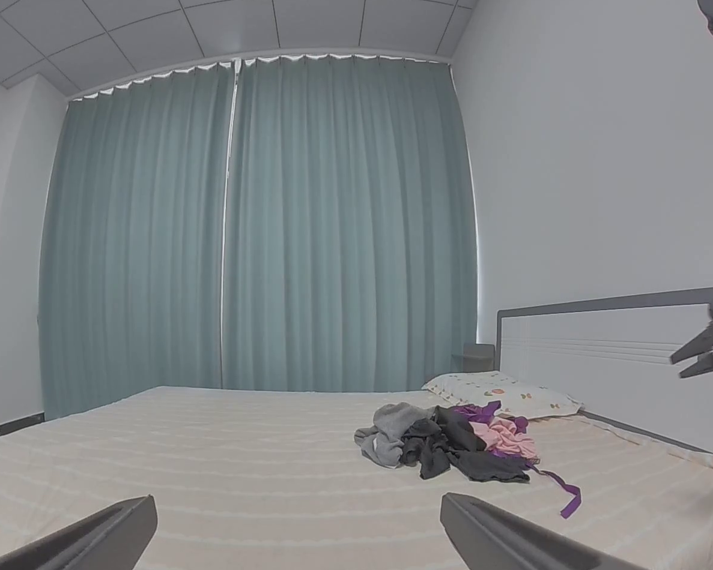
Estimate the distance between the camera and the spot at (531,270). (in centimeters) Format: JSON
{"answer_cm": 154}
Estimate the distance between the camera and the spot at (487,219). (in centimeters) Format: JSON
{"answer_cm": 202}
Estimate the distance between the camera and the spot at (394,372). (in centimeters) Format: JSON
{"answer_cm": 197}
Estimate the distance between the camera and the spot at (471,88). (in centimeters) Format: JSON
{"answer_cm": 211}
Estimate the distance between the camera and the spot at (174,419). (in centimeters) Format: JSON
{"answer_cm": 89}
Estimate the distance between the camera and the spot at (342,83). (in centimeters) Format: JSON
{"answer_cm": 225}
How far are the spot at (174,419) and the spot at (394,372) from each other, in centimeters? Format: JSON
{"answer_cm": 140}
